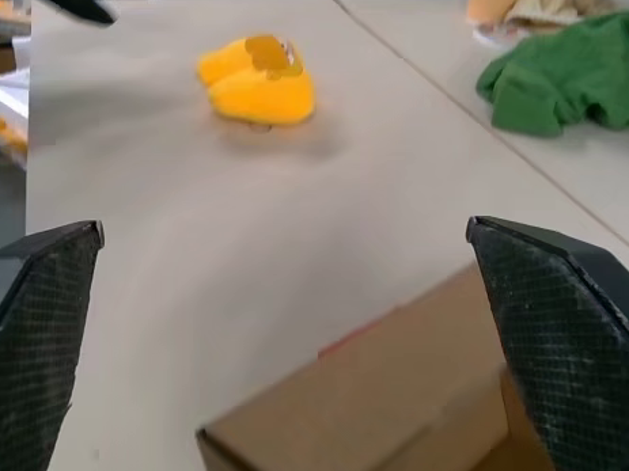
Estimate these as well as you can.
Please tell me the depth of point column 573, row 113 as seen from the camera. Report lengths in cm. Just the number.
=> 51.7
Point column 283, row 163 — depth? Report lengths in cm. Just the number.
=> 41.1
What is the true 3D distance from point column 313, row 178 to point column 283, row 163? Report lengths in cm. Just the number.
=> 2.8
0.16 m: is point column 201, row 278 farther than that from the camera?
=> Yes
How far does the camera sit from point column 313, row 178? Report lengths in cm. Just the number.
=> 40.2
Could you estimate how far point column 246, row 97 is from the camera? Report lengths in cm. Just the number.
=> 43.2
